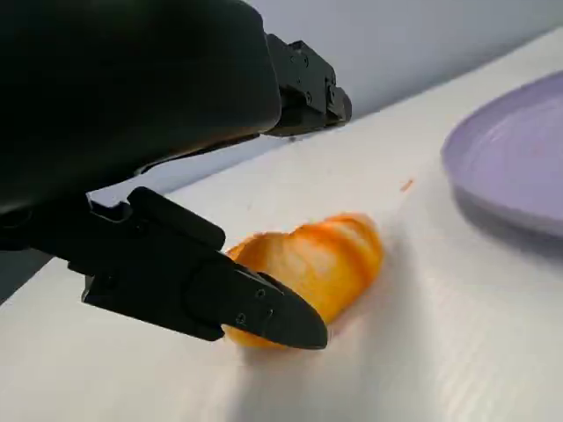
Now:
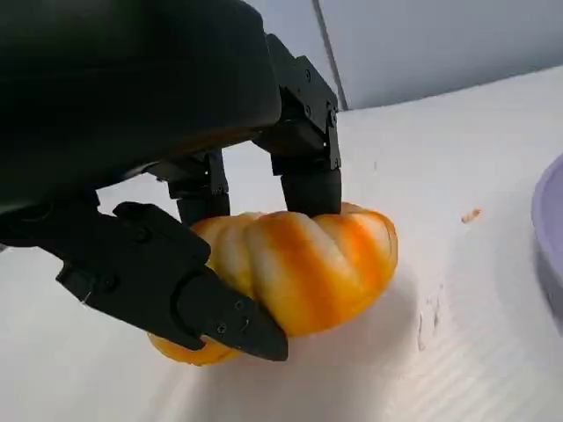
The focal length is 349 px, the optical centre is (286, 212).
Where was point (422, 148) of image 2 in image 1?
[361, 153]
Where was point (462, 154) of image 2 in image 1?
[391, 150]
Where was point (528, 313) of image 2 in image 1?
[455, 228]
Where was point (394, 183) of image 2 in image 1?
[346, 180]
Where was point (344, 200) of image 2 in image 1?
[309, 200]
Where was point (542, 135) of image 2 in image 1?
[443, 127]
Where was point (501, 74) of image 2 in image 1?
[407, 93]
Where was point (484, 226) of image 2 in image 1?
[417, 189]
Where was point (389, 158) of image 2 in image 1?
[337, 165]
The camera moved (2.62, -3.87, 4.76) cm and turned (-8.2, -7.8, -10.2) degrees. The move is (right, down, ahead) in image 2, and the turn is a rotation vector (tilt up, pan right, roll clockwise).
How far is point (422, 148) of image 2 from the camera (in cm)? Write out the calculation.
In image 1: (361, 153)
Lens distortion: small
With the camera's turn undone = (361, 153) rotated by (8.2, 7.8, 10.2) degrees = (431, 116)
Disparity in y = 116 - 148 = -32 px
Pixels from centre = 116 - 212 = -96 px
Depth = (focal length · move down - pixels from centre · move ahead) / disparity = (349 · (-3.87) - (-96) · 4.76) / (-32) = (-1350.63 - (-456.96)) / (-32) = -893.67 / (-32) = 27.9 cm
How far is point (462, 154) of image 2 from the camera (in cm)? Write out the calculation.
In image 1: (391, 150)
Lens distortion: small
With the camera's turn undone = (391, 150) rotated by (8.2, 7.8, 10.2) degrees = (465, 118)
Disparity in y = 118 - 154 = -36 px
Pixels from centre = 118 - 212 = -94 px
Depth = (focal length · move down - pixels from centre · move ahead) / disparity = (349 · (-3.87) - (-94) · 4.76) / (-36) = (-1350.63 - (-447.44)) / (-36) = -903.19 / (-36) = 25.1 cm
